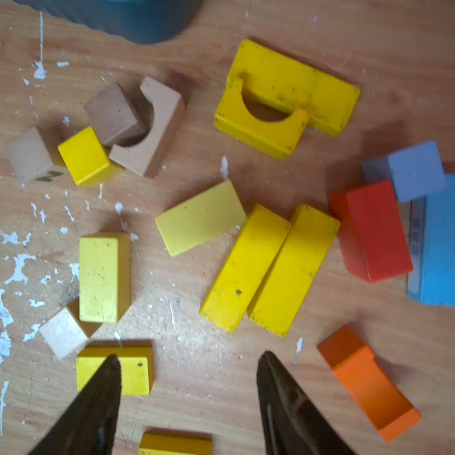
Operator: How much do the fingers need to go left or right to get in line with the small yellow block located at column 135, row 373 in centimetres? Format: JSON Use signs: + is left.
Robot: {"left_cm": 4.6}
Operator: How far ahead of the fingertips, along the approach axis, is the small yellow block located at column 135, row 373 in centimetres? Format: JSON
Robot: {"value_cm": 6.9}
